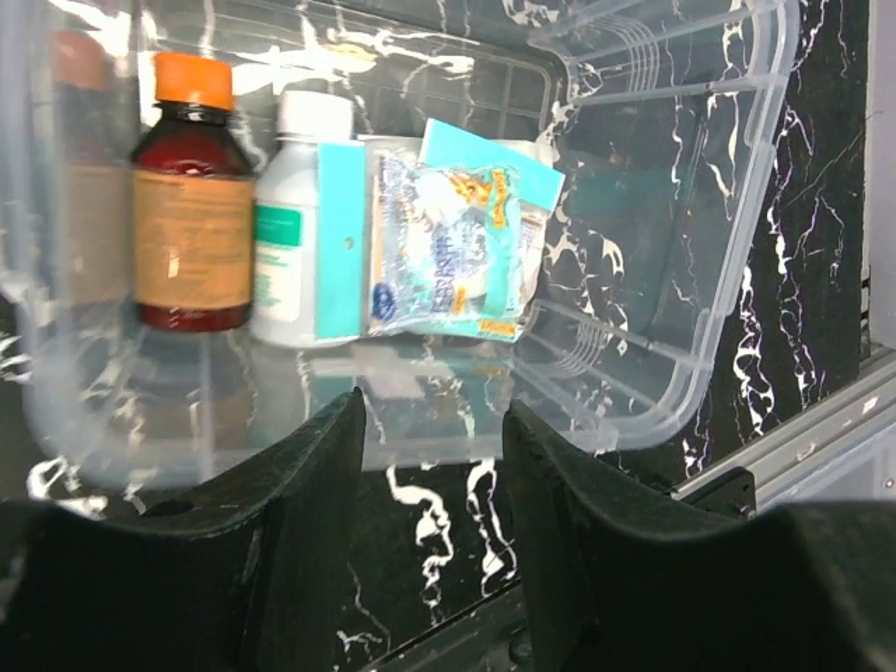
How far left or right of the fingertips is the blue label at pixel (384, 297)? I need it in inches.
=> 0.9 inches to the left
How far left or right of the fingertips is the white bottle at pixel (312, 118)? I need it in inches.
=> 1.9 inches to the left
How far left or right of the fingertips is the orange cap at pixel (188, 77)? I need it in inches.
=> 3.4 inches to the left
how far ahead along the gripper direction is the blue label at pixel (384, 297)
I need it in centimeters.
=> 8.3 centimeters
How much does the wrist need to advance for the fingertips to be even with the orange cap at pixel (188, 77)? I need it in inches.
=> 4.3 inches
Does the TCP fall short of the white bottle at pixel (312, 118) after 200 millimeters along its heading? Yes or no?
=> no
